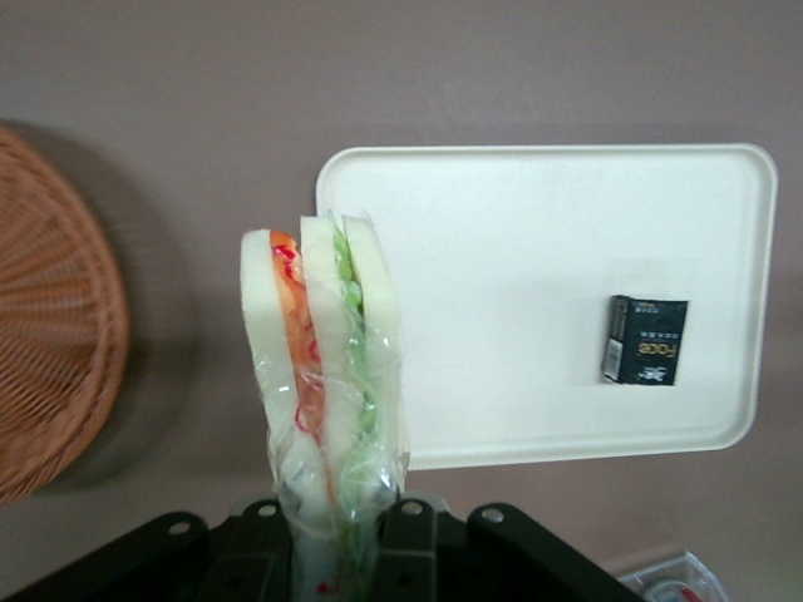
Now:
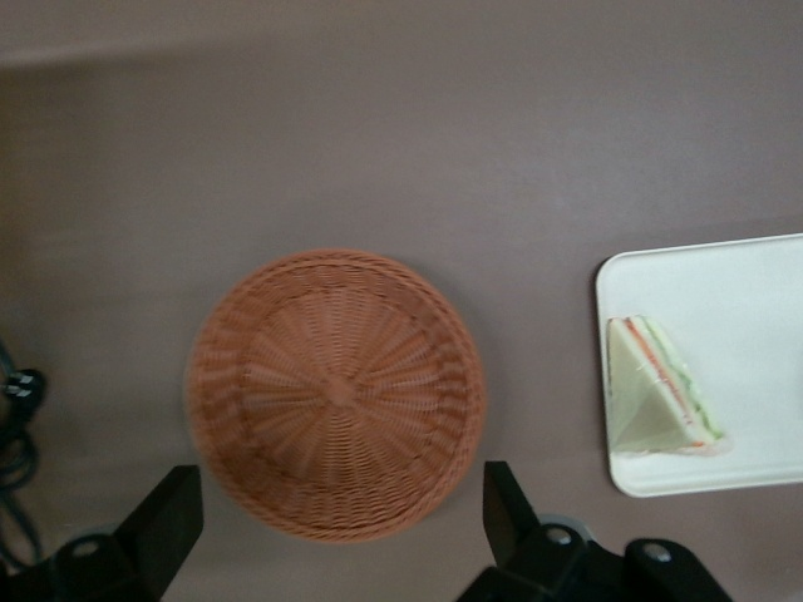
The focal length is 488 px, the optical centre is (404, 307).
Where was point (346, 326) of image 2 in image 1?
out of view
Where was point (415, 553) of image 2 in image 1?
[74, 531]
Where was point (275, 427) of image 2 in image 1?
out of view
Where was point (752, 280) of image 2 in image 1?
[524, 203]
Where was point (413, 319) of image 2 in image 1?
[49, 215]
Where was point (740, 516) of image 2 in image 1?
[489, 495]
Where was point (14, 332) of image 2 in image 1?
out of view
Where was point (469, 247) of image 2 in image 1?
[144, 122]
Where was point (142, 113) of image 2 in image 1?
out of view
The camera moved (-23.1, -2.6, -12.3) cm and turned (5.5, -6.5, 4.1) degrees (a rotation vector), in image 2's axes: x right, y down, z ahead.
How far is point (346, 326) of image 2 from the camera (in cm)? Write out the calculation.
In image 1: out of view, so can't triangulate
Estimated depth ≈ 51.6 cm
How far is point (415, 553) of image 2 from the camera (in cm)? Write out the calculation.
In image 1: (74, 531)
Lens distortion: small
Without the rotation = (74, 531) rotated by (-5.5, 6.5, -4.1) degrees = (153, 594)
Disparity in x = 153 - 415 = -262 px
Pixels from centre = 153 - 404 = -251 px
Depth = (focal length * move right - pixels from centre * move ahead) / disparity = (488 * (-23.1) - (-251) * (-12.3)) / (-262) = (-11272.8 - 3087.3) / (-262) = -14360.1 / (-262) = 54.8 cm
